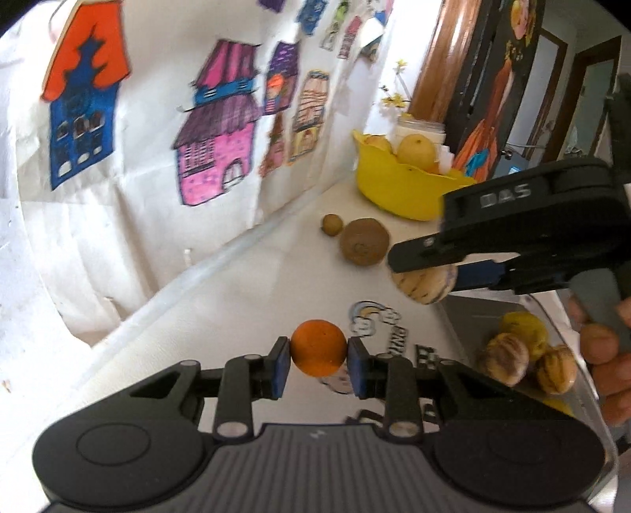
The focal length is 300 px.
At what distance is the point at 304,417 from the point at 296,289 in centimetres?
12.2

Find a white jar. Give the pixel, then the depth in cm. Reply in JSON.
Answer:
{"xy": [420, 128], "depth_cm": 38.2}

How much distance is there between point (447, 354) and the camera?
0.244m

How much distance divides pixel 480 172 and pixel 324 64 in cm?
112.3

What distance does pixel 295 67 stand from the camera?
0.205 metres

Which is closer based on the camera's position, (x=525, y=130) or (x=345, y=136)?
(x=345, y=136)

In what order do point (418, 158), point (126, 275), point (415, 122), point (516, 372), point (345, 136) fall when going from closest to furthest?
point (126, 275) → point (516, 372) → point (418, 158) → point (415, 122) → point (345, 136)

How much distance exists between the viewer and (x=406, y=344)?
24.3cm

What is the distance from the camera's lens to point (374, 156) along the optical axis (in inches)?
16.12

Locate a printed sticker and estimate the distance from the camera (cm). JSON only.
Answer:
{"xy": [375, 320], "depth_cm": 25.9}

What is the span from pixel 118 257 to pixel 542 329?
13.71 inches

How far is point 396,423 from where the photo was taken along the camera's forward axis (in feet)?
0.201

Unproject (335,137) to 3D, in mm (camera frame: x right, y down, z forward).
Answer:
(27, -203, 401)

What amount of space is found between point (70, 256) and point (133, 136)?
0.216 ft

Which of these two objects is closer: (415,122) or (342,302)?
(342,302)

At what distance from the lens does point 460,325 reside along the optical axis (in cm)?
28.1

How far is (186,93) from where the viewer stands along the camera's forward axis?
0.127 metres

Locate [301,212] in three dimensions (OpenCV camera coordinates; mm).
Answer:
(-21, -80, 377)

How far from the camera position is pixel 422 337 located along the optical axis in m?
0.256
